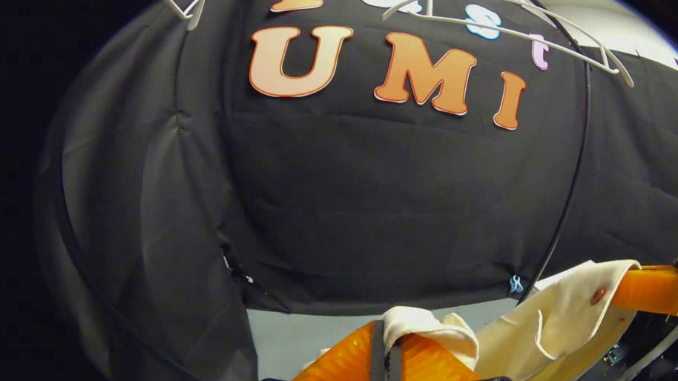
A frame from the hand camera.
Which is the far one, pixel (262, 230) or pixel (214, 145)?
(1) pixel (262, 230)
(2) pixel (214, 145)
1
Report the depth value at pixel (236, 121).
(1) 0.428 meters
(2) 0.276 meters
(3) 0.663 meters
3
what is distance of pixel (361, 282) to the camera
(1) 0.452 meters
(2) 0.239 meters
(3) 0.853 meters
3
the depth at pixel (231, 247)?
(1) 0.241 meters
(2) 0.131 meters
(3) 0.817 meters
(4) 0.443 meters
3
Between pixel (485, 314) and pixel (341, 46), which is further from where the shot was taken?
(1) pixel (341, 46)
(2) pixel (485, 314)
2
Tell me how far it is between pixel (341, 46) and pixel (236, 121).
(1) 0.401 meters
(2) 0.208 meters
1
